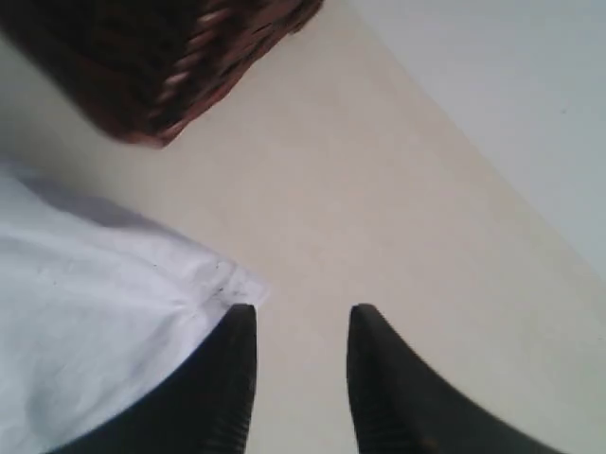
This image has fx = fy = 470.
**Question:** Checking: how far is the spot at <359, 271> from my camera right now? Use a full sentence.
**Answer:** The spot at <359, 271> has a depth from the camera of 323 millimeters.

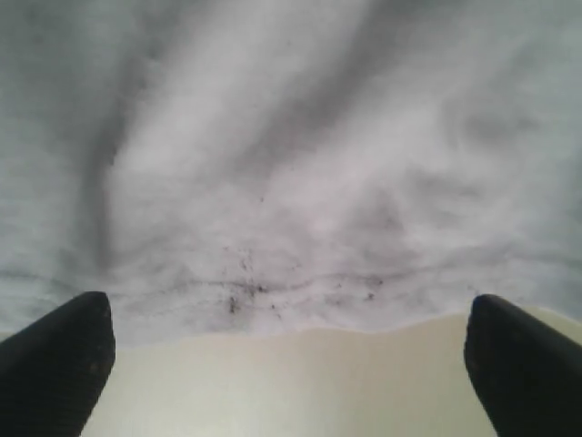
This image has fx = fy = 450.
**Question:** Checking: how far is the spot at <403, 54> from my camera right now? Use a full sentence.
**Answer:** The spot at <403, 54> has a depth from the camera of 129 millimeters.

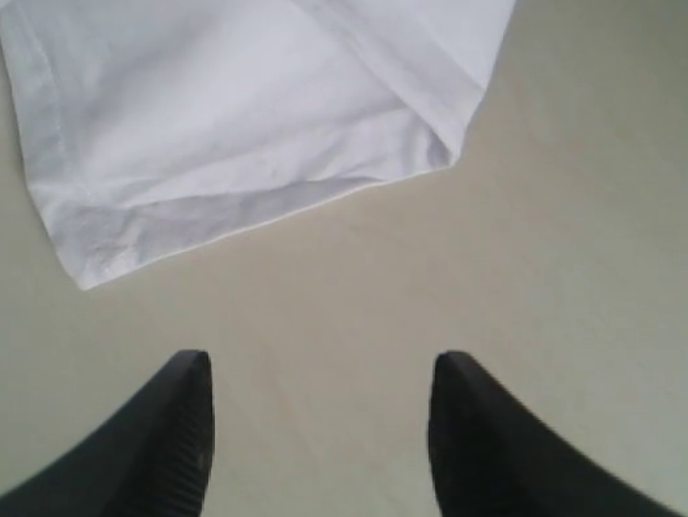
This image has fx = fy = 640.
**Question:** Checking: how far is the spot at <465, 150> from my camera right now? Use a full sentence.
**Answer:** The spot at <465, 150> has a depth from the camera of 255 millimeters.

